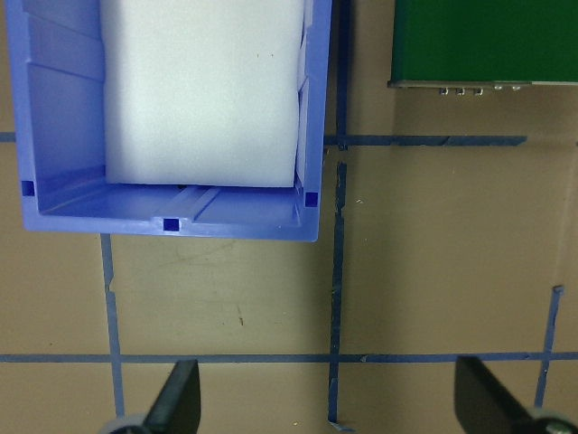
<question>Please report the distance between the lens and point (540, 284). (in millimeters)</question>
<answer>Roughly 447 millimetres from the viewpoint.</answer>
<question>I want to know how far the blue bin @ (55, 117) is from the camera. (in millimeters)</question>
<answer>Somewhere near 298 millimetres.</answer>
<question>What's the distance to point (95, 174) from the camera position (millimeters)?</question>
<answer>Approximately 358 millimetres.</answer>
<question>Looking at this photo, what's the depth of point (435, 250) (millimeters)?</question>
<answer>It's about 437 millimetres away.</answer>
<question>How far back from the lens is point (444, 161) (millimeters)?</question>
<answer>Close to 416 millimetres.</answer>
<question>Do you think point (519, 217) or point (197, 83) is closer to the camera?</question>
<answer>It's point (197, 83).</answer>
